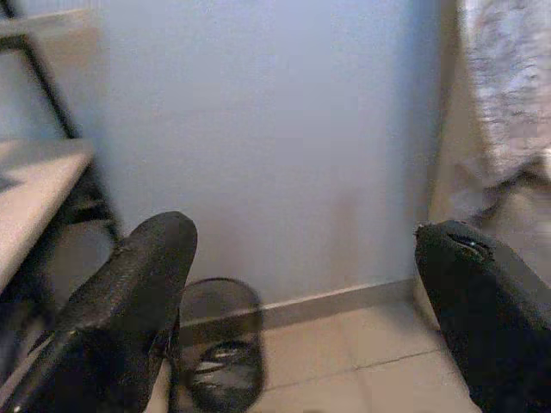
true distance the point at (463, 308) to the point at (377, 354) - 90.9 centimetres
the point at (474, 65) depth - 55.3 centimetres
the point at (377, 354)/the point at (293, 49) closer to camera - the point at (293, 49)
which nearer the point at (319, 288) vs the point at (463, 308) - the point at (463, 308)
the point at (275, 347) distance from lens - 93.5 centimetres
